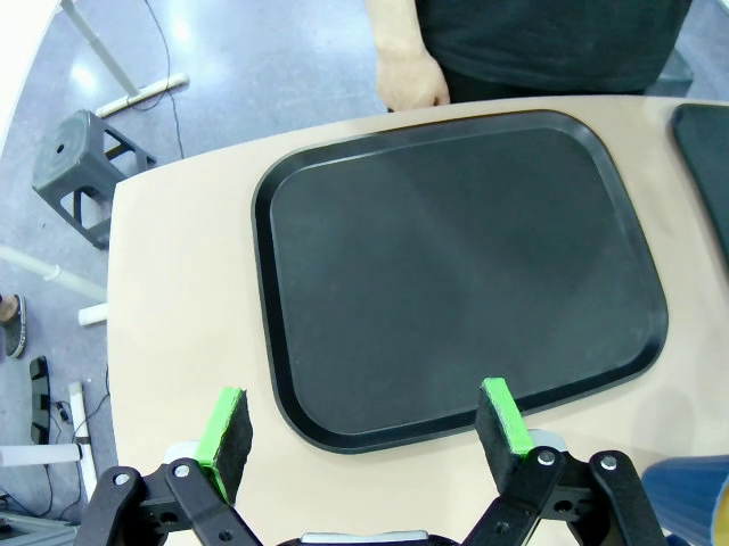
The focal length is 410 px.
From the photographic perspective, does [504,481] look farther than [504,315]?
No

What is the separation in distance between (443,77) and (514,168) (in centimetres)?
17.7

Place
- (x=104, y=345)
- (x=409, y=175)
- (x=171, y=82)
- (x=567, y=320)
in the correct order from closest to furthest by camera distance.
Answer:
(x=567, y=320) → (x=409, y=175) → (x=104, y=345) → (x=171, y=82)

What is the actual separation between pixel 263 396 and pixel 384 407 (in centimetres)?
9.9

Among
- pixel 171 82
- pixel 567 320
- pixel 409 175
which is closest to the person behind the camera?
pixel 567 320

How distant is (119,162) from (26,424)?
45.67 inches

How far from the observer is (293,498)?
0.30 meters

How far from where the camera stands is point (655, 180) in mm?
349

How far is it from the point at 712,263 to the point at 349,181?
1.270 feet

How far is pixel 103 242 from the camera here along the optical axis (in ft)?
4.41

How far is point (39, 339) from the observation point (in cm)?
128.4

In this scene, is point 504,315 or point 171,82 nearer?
point 504,315

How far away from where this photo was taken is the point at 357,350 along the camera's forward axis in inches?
12.71

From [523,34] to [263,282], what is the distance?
1.185ft

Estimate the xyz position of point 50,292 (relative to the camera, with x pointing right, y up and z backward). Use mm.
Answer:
(-1276, -51, -1333)

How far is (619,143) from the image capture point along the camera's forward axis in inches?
14.29

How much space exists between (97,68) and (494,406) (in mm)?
2494

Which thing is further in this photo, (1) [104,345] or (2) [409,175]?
(1) [104,345]

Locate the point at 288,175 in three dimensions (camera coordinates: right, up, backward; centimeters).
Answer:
(-7.0, 9.7, -37.1)

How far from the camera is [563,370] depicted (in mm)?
305

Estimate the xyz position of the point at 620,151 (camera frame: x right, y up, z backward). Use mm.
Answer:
(269, 135, -360)

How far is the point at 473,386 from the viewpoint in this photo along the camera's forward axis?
30.8 centimetres

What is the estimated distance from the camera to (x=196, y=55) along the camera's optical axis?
159.4 centimetres
